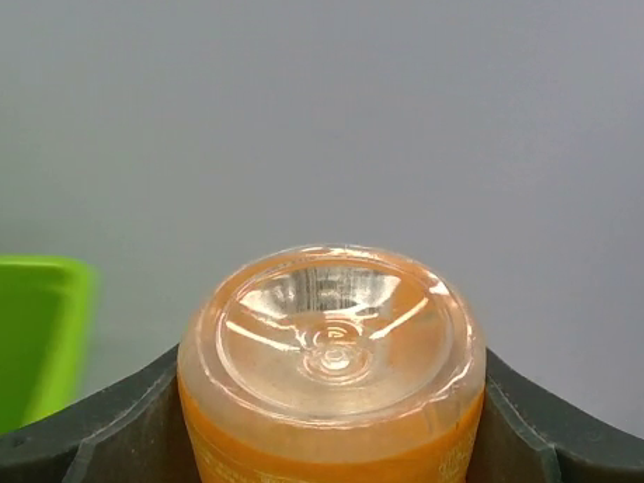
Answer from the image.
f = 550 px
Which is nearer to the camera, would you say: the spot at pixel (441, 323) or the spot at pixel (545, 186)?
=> the spot at pixel (441, 323)
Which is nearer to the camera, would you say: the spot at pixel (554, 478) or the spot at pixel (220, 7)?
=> the spot at pixel (554, 478)
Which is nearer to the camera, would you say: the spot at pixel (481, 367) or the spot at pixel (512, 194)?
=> the spot at pixel (481, 367)
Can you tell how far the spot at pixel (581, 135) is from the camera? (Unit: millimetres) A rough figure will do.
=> approx. 633 millimeters
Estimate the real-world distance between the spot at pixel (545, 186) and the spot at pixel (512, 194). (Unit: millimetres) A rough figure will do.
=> approx. 40 millimeters
